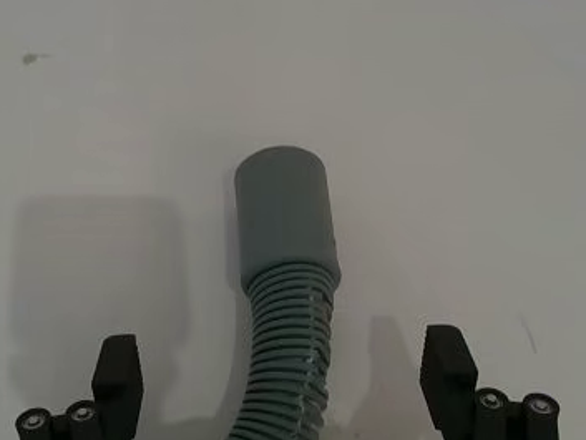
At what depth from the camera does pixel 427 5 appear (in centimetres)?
29.3

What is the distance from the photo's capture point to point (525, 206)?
22.3 cm

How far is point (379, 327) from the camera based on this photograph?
7.48 inches

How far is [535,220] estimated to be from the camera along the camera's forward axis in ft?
0.721

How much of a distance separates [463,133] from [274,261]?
10.8 centimetres

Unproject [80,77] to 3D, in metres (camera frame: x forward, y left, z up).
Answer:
(0.255, 0.083, 0.055)

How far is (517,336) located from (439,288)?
26 mm

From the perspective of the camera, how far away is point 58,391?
172mm

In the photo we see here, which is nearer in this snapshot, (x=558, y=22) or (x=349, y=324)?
(x=349, y=324)

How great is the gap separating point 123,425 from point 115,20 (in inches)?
7.42

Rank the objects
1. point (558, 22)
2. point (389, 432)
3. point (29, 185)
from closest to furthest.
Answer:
point (389, 432), point (29, 185), point (558, 22)

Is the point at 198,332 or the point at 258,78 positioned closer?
the point at 198,332

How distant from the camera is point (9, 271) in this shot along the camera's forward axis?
0.196m

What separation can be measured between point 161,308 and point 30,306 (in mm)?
39

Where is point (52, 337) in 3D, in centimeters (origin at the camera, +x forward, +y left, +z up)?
(18.2, 6.9, -3.4)

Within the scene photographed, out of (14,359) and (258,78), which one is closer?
(14,359)

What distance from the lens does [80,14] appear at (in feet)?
0.919

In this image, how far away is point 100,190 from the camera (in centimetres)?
21.9

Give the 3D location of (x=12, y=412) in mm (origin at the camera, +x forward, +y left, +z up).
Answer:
(168, 75, -52)

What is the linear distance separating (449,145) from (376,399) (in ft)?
0.341

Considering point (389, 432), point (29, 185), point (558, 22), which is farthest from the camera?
point (558, 22)

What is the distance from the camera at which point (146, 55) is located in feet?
0.868

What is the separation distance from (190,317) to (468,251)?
9.0 cm
